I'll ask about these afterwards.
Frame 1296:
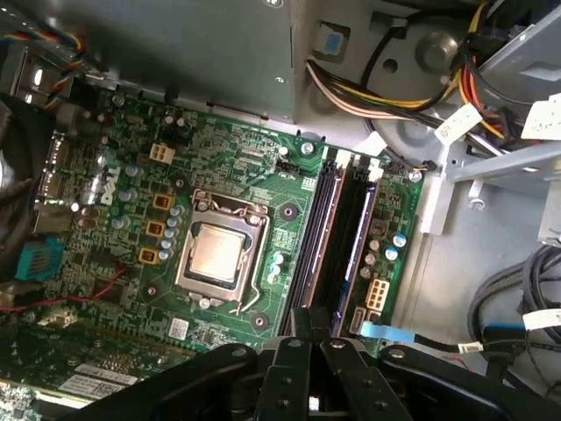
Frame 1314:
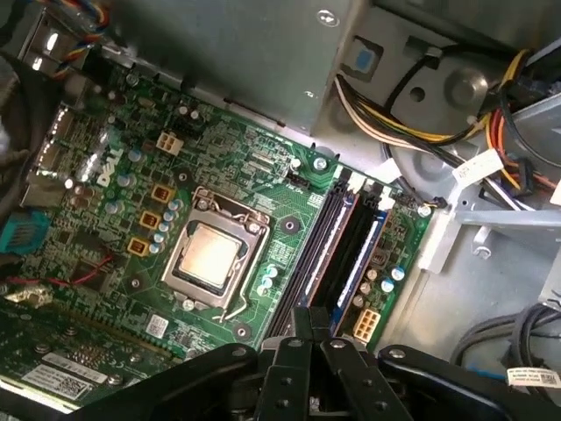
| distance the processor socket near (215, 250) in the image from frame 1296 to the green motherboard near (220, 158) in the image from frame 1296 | 61 mm |
